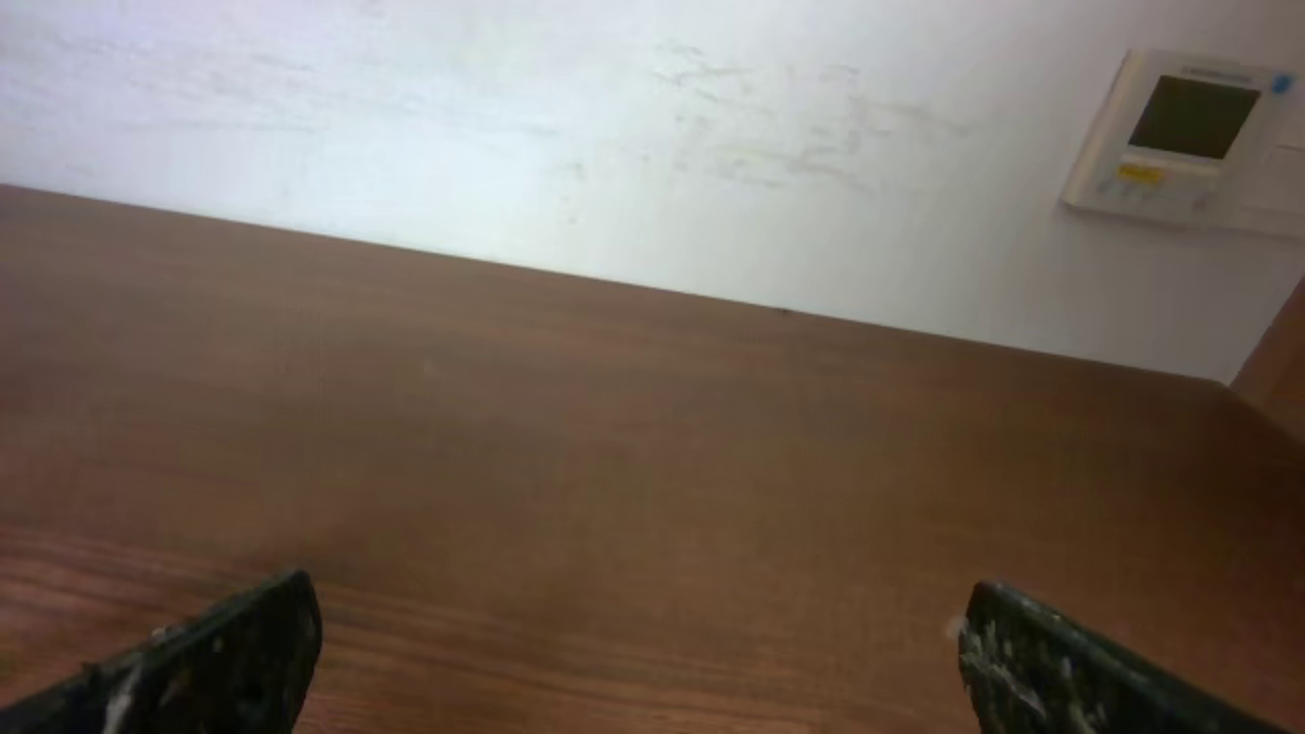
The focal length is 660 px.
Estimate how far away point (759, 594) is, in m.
0.323
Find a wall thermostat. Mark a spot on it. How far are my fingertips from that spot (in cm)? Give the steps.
Where the fingertips would meet: at (645, 609), depth ≈ 9.5 cm
Wall thermostat: at (1185, 129), depth ≈ 52.5 cm
Forward = object depth - fingertip depth = 52.5 - 9.5 = 43.0 cm
Right of the fingertips ≈ 43.2 cm
Down from the fingertips ≈ -22.5 cm
Total distance = sqrt(forward^2 + right^2 + down^2) = sqrt(43.0^2 + 43.2^2 + (-22.5)^2) = 65.0 cm
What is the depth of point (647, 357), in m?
0.509
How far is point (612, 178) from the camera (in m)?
0.579
